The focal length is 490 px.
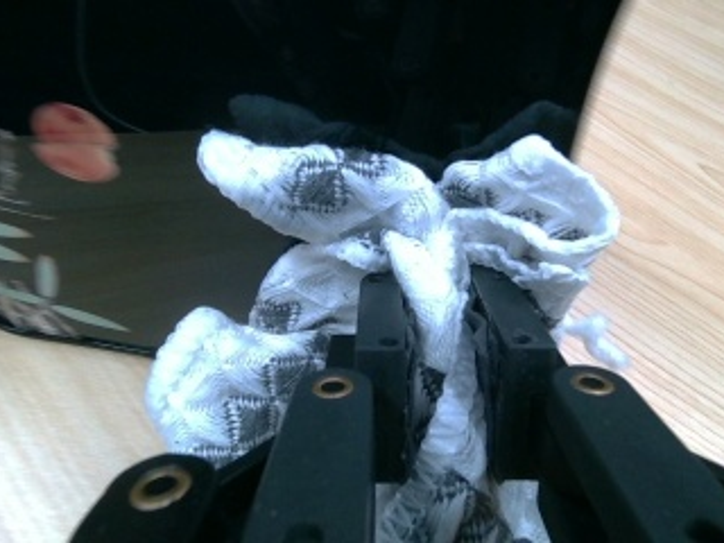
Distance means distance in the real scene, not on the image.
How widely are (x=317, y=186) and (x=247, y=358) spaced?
34 mm

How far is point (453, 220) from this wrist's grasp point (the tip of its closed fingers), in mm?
27

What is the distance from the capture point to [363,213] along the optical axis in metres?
0.089

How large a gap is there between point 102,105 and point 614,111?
9.31 inches

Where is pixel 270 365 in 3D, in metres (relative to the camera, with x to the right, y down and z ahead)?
(-0.017, 0.017, 0.091)

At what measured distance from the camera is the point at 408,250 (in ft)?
0.293

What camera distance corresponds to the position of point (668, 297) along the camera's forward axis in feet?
0.600

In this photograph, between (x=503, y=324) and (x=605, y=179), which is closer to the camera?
(x=503, y=324)

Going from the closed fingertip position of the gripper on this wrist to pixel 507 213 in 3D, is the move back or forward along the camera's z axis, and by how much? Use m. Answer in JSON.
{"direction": "back", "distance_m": 0.021}

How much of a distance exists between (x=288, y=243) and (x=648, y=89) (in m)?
0.249

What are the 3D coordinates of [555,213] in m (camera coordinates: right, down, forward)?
(0.036, -0.011, 0.089)

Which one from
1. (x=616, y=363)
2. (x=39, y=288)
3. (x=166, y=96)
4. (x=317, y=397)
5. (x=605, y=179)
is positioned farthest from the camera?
(x=605, y=179)

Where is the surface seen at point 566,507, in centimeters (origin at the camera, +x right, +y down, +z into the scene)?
(2.8, 3.3, 6.6)

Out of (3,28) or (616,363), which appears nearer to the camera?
(3,28)

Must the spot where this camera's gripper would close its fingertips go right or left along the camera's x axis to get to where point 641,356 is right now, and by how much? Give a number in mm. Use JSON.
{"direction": "right", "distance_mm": 84}

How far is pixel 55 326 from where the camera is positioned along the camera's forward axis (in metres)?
0.152

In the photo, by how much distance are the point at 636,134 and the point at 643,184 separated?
35 mm

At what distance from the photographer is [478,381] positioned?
86 mm

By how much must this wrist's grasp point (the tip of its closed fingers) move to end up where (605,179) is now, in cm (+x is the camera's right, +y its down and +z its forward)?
(9.5, -5.0, 10.4)

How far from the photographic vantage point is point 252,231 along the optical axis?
0.100 metres

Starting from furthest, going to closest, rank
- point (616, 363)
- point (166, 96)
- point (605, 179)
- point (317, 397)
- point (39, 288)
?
point (605, 179) > point (616, 363) > point (39, 288) > point (166, 96) > point (317, 397)

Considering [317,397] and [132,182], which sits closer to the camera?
[317,397]

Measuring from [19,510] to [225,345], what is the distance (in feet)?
0.297

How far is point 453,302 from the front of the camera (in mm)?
86

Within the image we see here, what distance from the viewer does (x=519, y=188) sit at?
0.088 m

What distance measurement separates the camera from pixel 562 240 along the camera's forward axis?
0.295 feet
